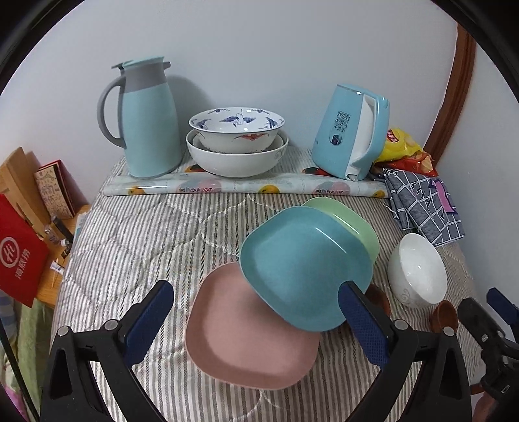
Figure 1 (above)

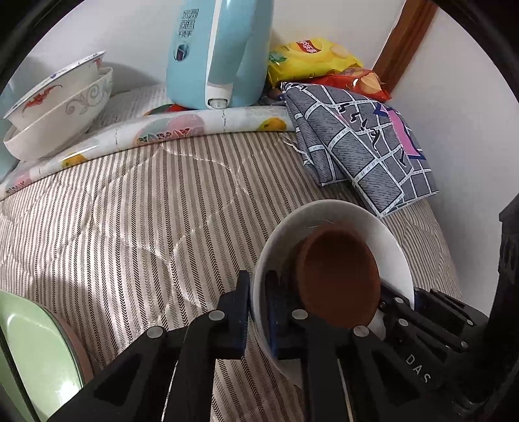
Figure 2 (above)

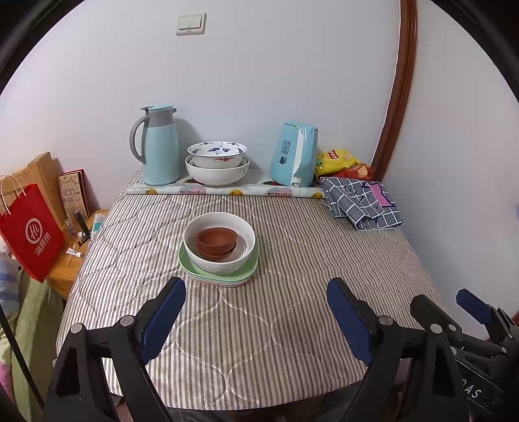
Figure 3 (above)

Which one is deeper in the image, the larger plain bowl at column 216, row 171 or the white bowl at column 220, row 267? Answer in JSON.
{"value": "larger plain bowl"}
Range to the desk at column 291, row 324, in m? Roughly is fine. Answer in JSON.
{"value_m": 0.30}
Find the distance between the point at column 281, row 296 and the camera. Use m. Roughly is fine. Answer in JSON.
{"value_m": 0.34}
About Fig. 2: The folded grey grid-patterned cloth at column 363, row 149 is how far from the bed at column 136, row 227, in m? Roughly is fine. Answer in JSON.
{"value_m": 0.22}
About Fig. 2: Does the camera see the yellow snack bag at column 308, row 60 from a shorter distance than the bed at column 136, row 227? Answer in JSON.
{"value": false}
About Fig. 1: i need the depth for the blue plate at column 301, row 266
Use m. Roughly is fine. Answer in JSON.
{"value_m": 0.23}
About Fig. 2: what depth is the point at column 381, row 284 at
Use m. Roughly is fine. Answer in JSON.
{"value_m": 0.12}
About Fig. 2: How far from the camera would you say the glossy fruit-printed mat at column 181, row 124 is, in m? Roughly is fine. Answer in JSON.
{"value_m": 0.18}
